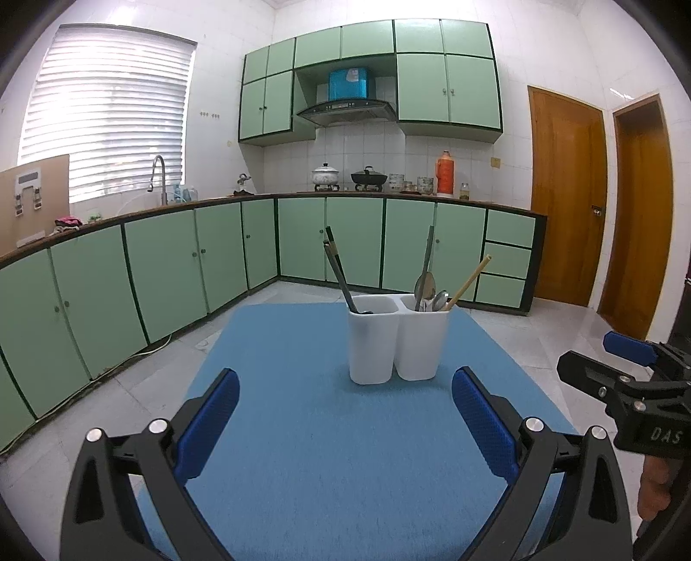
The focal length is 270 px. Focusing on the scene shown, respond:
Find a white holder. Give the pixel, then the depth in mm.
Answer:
(402,342), 369 mm

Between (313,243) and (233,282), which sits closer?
(233,282)

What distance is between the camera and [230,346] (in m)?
0.469

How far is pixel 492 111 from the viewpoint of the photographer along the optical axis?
4.340 ft

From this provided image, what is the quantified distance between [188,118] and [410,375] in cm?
238.3

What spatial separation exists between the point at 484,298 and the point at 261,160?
2551 millimetres

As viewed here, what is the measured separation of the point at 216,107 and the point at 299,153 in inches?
39.29

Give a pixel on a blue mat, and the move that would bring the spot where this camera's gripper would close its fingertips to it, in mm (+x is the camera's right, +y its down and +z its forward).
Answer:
(337, 453), offset (-9, 151, 139)

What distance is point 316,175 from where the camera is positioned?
208.4cm

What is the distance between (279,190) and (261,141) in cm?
58.2

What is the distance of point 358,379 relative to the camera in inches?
15.15

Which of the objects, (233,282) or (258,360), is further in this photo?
(233,282)

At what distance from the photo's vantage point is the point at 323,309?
63.1 centimetres

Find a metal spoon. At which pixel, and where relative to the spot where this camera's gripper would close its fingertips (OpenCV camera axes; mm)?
[422, 285], offset (118, -48, 266)

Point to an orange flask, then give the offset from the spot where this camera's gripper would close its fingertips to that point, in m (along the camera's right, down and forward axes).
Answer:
[445, 173], offset (0.690, -0.873, 1.478)

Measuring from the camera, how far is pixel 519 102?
1.478m

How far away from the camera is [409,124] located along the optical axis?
1.641 metres

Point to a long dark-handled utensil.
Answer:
[428, 259]

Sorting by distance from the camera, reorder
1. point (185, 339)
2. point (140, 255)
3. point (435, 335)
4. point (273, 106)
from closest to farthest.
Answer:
point (435, 335), point (140, 255), point (185, 339), point (273, 106)

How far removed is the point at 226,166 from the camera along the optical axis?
208.6 cm

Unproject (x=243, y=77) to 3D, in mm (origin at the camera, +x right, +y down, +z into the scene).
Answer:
(-1022, -2176, 1835)

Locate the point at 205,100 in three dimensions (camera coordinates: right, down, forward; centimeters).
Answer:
(-122.0, -168.9, 160.0)
